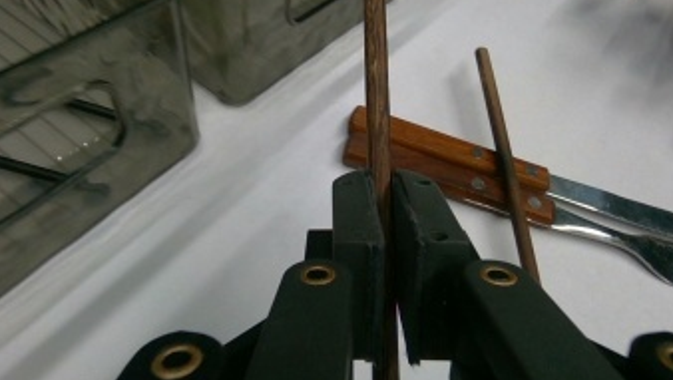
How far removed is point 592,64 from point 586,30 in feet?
0.125

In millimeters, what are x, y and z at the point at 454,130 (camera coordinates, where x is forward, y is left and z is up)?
(220, -61, 31)

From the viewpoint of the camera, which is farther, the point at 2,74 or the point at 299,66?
the point at 299,66

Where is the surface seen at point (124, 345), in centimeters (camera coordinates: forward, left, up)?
(14.3, 7.0, -5.1)

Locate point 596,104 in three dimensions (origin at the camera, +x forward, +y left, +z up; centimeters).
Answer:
(24.9, -15.3, 5.0)

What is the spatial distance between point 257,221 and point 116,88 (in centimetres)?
7.1

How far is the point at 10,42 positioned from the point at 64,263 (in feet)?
0.410

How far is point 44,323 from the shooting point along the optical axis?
0.143 metres

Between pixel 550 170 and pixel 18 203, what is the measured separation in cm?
23.4

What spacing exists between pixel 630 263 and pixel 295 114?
0.167 m

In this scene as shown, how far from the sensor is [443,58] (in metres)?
0.251

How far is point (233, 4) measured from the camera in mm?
161

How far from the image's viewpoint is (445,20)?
27.2 centimetres

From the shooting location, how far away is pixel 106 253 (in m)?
0.158

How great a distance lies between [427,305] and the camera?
0.074 m

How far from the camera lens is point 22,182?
16.7cm

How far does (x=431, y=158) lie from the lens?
0.641 feet

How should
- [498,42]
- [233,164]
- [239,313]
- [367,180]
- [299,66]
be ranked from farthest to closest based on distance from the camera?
[498,42] → [299,66] → [233,164] → [239,313] → [367,180]

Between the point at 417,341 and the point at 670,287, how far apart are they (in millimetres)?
172

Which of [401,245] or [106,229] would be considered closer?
[401,245]

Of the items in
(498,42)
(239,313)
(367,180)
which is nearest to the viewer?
(367,180)

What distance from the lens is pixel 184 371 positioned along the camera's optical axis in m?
0.054

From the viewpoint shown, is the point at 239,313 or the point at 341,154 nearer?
the point at 239,313
